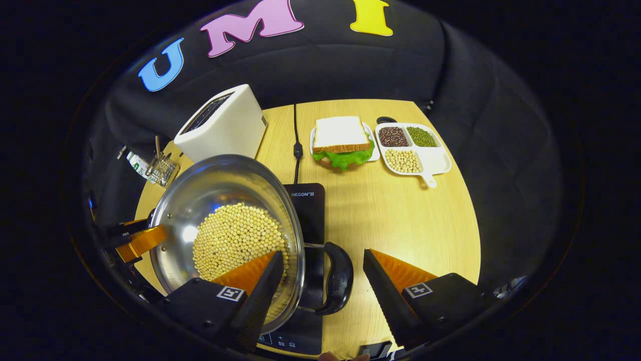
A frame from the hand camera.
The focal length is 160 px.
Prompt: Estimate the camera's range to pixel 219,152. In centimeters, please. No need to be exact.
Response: 25 cm

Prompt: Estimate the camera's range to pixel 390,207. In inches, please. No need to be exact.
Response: 10 in

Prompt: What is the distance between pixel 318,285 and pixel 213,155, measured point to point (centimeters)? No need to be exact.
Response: 29 cm

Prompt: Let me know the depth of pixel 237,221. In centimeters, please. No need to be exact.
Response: 21 cm

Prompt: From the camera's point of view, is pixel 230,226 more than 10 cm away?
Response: Yes

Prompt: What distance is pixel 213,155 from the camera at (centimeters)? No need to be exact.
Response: 25 cm

